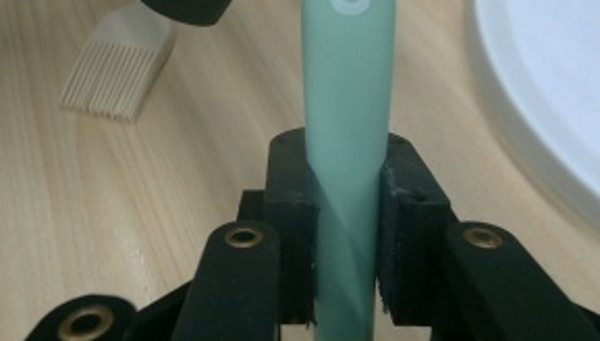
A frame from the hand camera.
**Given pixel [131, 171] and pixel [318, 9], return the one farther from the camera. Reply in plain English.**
When pixel [131, 171] and pixel [318, 9] are compared by camera distance, the farther is pixel [131, 171].

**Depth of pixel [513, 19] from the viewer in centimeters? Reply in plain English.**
Along the camera's viewing axis, pixel [513, 19] is 16.6 centimeters out.

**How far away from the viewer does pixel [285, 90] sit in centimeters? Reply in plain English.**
The camera is separated from pixel [285, 90] by 16.8 centimeters.

